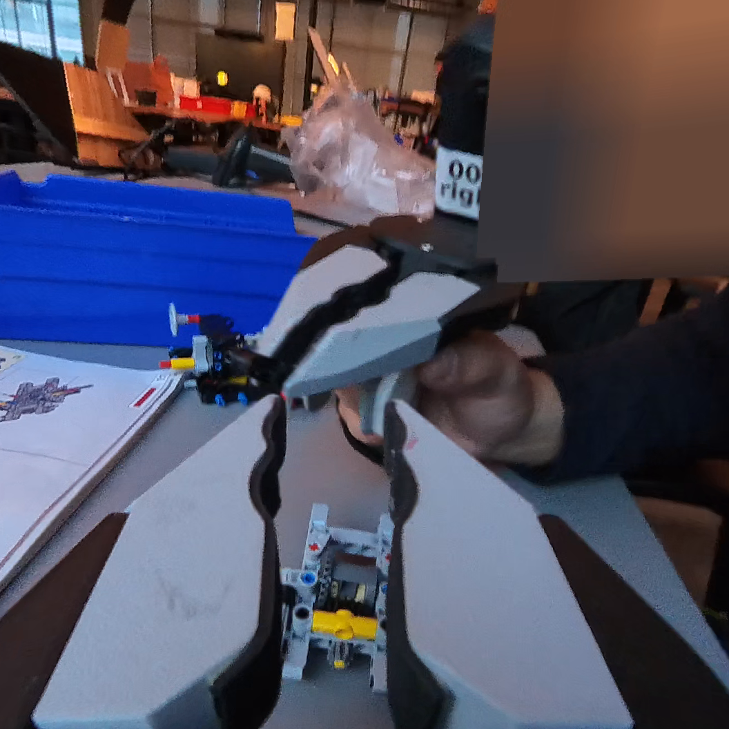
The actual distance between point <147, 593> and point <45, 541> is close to 20.4 cm.
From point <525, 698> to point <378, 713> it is 14.9 cm.
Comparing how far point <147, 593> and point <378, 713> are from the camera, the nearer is point <147, 593>.
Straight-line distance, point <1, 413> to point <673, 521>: 105.2 cm.
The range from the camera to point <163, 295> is 45.2 cm.
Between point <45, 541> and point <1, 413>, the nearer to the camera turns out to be point <45, 541>.
